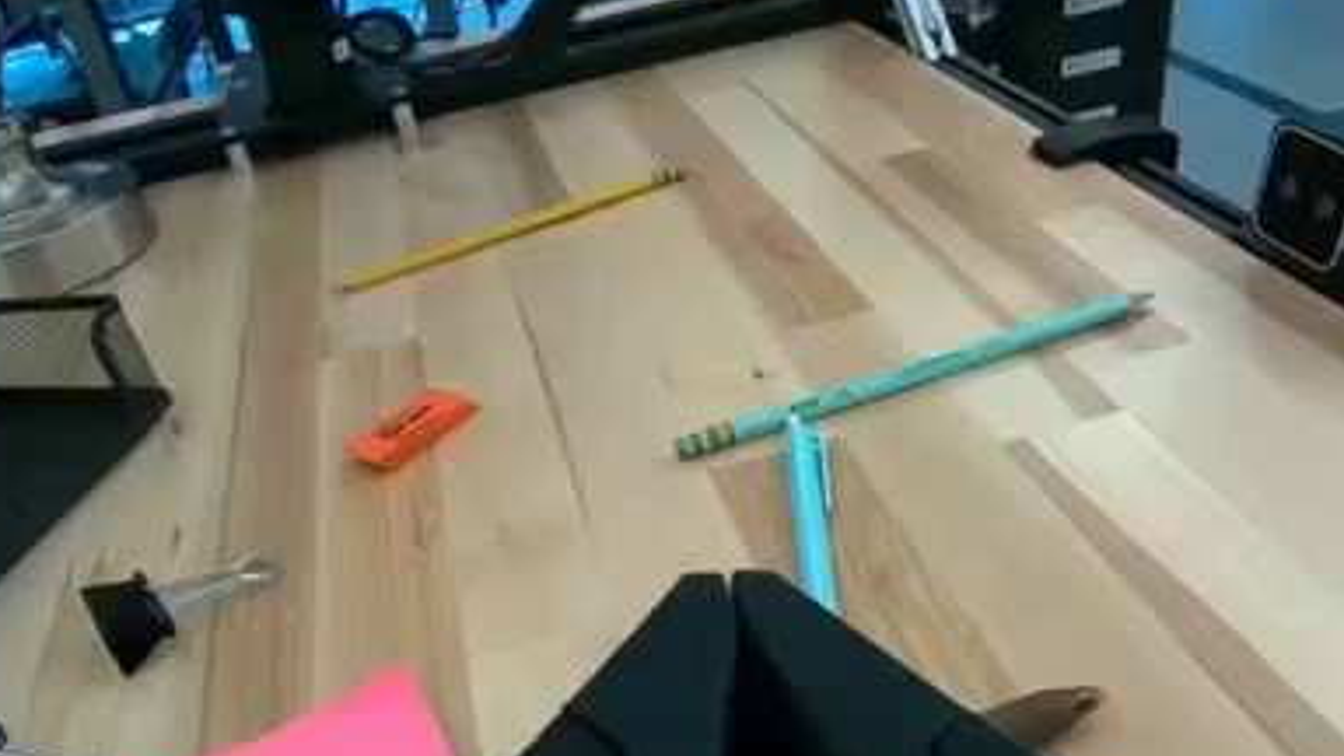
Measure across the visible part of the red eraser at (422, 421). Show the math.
Physical size: about 4.4 cm
Edges: (366, 461), (457, 397)
Size in the image = sqrt((457 - 366)^2 + (461 - 397)^2) = 111 px
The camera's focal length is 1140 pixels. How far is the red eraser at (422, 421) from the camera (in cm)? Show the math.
Depth = focal length * physical size / size in the image = 1140 * 4.4 / 111 = 45.2 cm
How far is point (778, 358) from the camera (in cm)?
43.0
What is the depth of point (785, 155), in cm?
59.2
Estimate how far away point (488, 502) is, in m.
0.385
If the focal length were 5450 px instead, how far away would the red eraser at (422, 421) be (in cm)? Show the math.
Depth = focal length * physical size / size in the image = 5450 * 4.4 / 111 = 216.0 cm
